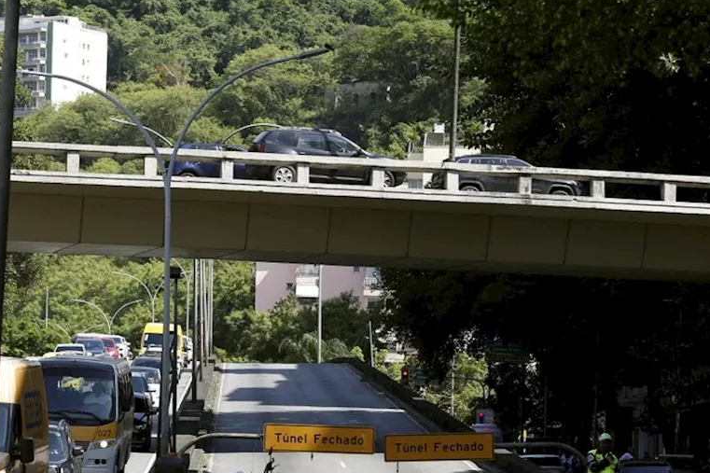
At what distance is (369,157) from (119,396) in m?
9.20

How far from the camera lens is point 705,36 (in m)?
23.3

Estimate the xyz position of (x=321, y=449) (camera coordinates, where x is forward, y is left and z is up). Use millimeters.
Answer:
(27535, 489, -3100)

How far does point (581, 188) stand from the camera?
4839cm

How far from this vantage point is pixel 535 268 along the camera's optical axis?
4444 centimetres

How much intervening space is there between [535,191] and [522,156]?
301 inches

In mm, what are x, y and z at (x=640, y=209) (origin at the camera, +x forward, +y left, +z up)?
(42613, -6391, 604)

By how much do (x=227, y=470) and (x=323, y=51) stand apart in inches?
458

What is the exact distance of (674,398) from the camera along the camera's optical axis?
59294mm

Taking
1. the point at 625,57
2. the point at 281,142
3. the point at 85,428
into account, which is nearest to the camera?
the point at 625,57

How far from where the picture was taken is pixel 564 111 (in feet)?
162

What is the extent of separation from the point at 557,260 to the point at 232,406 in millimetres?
25929

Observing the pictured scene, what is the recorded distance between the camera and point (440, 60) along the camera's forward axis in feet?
208

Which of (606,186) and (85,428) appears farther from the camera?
(606,186)

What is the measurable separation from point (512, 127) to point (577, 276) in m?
6.16

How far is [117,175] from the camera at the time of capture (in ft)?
139

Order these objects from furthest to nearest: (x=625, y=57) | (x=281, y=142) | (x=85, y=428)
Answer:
1. (x=281, y=142)
2. (x=85, y=428)
3. (x=625, y=57)

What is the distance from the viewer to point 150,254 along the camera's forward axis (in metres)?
44.6

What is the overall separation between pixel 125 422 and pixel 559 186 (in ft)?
38.4

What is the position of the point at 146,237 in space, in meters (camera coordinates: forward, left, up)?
(43.11, 4.75, -0.02)

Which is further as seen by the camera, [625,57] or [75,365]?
[75,365]

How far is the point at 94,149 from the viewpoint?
40.2 metres

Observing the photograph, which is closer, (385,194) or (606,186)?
(385,194)
